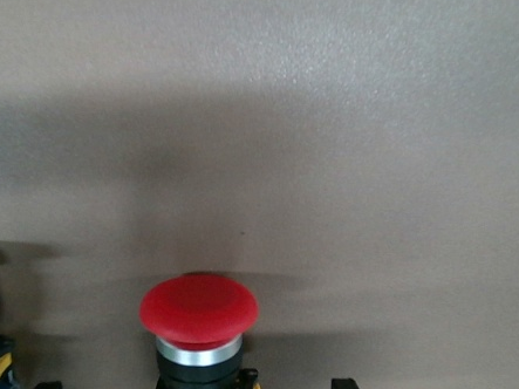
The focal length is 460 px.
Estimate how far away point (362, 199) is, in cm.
16.2
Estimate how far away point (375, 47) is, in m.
0.15
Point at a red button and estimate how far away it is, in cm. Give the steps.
Position in the image: (197, 312)
Opposite edges: (140, 312), (257, 312)
Apparent size = 257 − 140 = 117 px
Actual size ≈ 3.9 cm
Distance from the camera = focal length × actual size ÷ apparent size = 460 × 3.9 ÷ 117 = 15.3 cm
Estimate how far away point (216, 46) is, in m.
0.15
